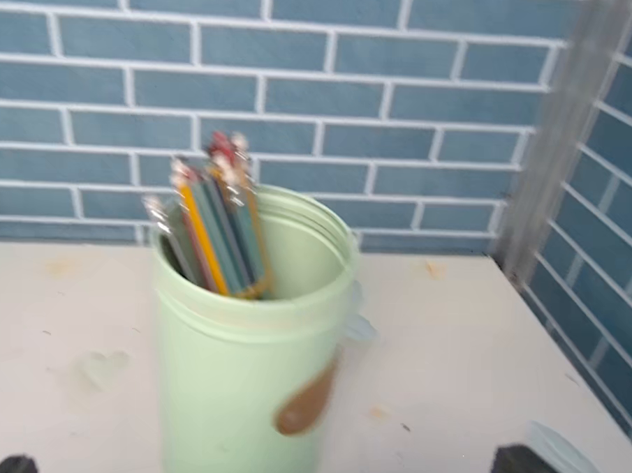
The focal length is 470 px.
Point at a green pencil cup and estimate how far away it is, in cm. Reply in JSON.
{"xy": [248, 358], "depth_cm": 22.1}
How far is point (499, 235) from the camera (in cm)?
51.6
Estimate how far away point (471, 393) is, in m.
0.373
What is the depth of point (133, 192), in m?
0.509
